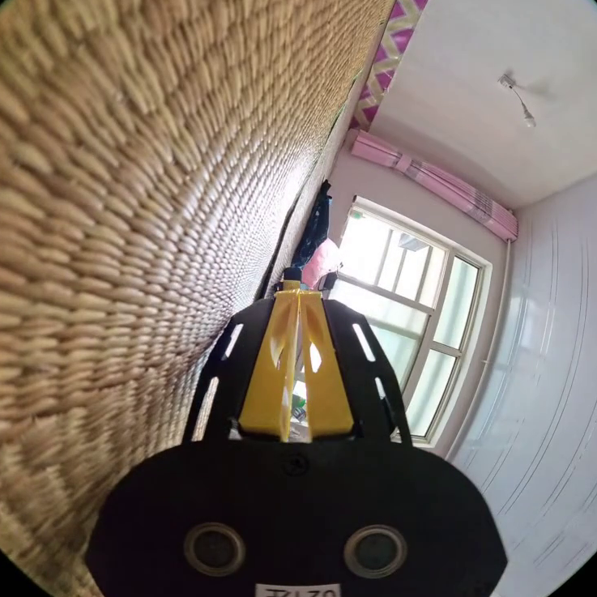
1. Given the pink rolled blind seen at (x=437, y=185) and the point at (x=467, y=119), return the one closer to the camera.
point at (x=467, y=119)
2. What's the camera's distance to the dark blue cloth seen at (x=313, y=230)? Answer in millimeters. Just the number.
1039
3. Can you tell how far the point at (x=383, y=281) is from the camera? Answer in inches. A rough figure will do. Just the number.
84
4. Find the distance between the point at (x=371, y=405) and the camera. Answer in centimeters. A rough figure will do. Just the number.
7
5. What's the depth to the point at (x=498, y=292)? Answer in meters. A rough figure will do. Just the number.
2.00
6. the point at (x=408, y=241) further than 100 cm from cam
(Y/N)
Y
